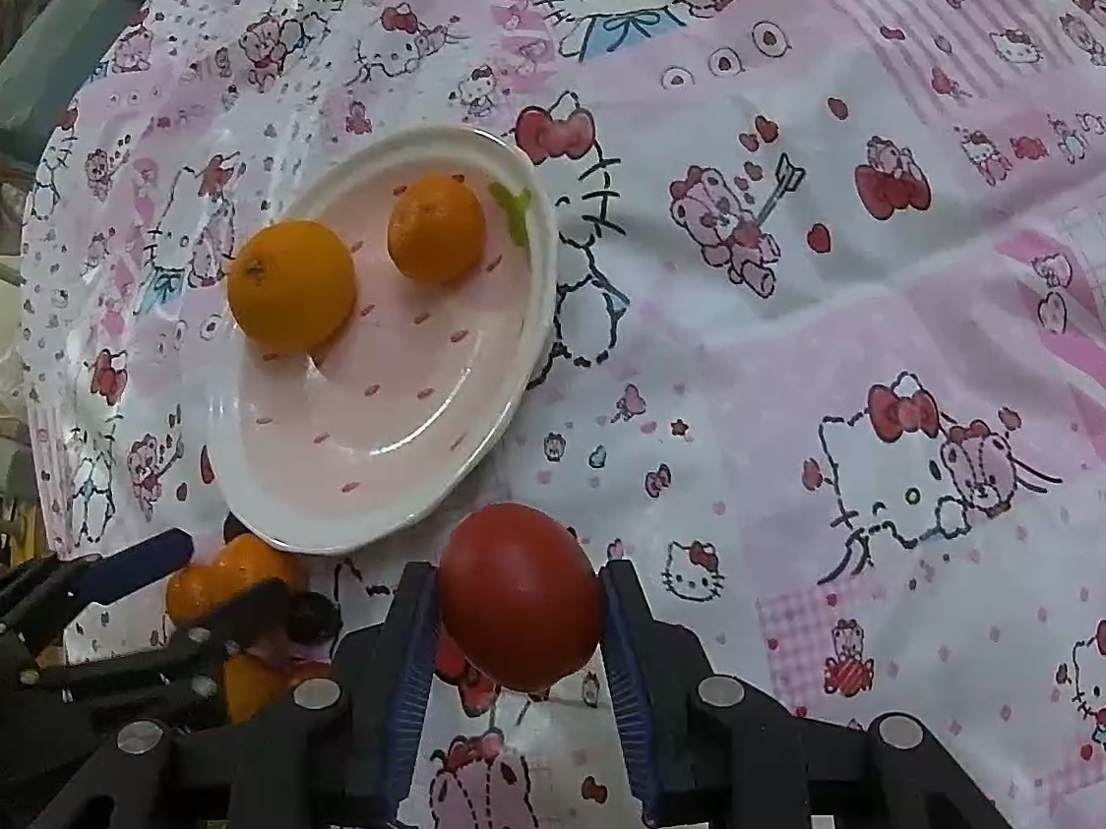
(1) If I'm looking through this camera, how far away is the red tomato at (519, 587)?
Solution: Roughly 4.2in.
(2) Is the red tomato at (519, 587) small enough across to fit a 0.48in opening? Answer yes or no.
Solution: No.
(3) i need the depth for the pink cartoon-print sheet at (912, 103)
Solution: Roughly 6.5in.
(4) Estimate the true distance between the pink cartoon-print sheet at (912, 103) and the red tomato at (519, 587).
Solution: Roughly 8.5in.
